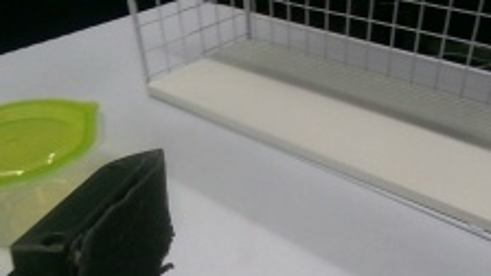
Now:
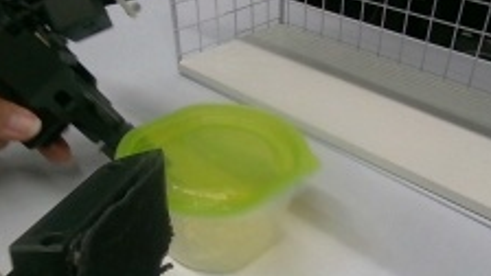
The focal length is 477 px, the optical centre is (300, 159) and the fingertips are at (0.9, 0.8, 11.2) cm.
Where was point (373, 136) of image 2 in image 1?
[344, 146]
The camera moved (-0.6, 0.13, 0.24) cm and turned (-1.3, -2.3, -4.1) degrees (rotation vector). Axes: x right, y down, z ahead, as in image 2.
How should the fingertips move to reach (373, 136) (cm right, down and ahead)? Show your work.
In image 1: (344, 146)
Lens distortion: small
With the camera's turn undone = (344, 146) rotated by (1.3, 2.3, 4.1) degrees = (365, 139)
Shift in x = 365 − 373 = -8 px, too small to triangulate
Depth ≈ 37.5 cm
Right of the camera = (x − centre x) × depth / focal length = (373 − 300) × 37.5 / 477 = 5.7 cm
Down from the camera = (y − centre y) × depth / focal length = (136 − 159) × 37.5 / 477 = -1.8 cm
From the fingertips = (right, down, depth) − fingertips = (5.7, -1.8, 37.5) − (0.9, 0.8, 11.2) = (4.8, -2.6, 26.3) cm
Between the fingers? no
